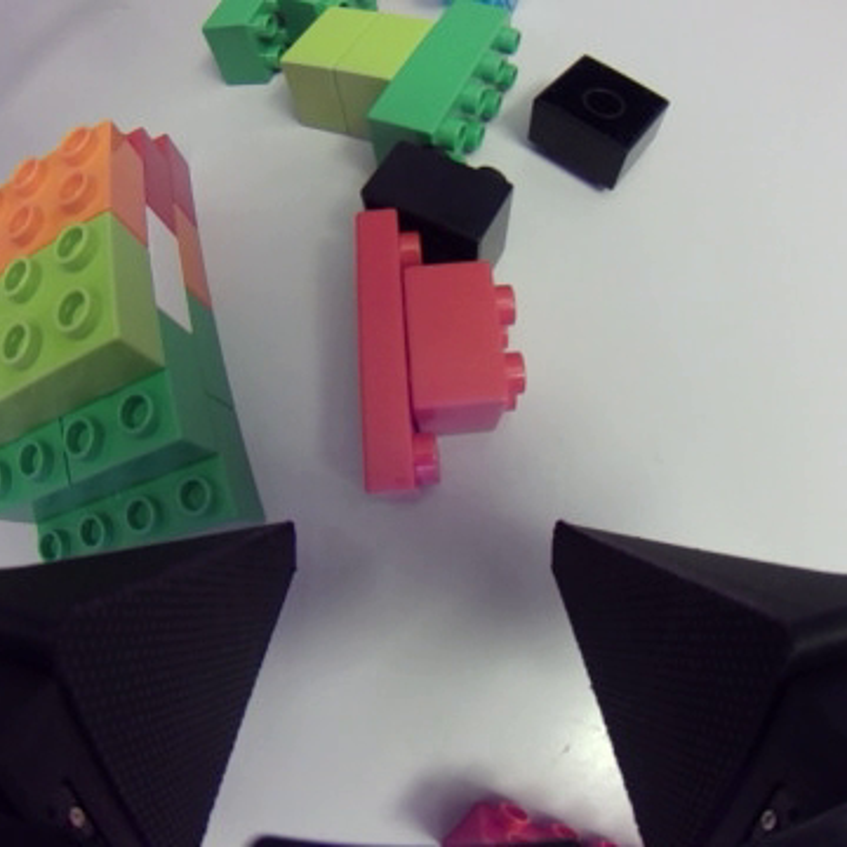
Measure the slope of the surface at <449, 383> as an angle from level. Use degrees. 1°
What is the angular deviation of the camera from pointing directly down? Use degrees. 12°
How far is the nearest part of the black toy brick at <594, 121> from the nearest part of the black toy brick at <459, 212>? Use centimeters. 3.4cm
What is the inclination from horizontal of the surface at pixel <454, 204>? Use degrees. 3°
